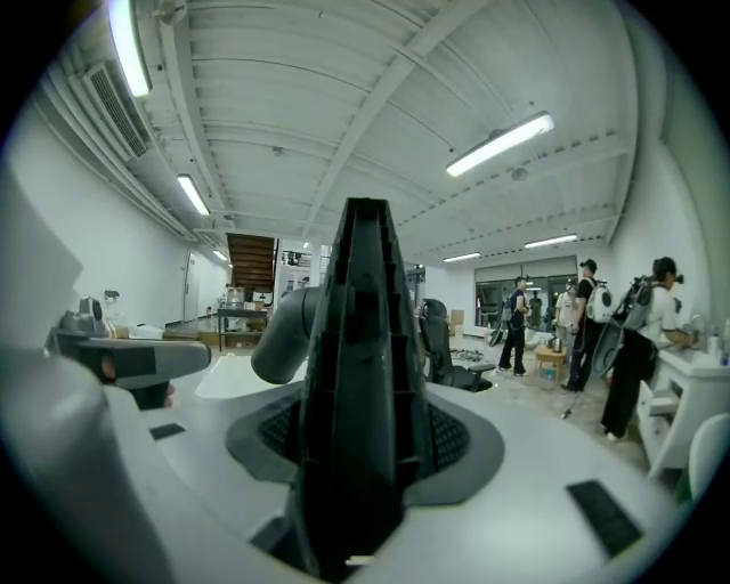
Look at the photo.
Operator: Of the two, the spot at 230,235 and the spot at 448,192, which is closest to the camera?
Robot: the spot at 448,192
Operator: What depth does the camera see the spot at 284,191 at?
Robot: 8.0 feet
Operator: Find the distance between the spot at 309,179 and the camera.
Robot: 7.3 feet
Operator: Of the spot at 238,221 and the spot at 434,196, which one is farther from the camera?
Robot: the spot at 238,221
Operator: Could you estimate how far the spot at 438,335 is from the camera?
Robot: 4.2 feet
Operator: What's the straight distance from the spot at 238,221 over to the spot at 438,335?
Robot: 14.4 feet
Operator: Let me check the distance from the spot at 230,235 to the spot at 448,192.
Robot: 16.5 feet
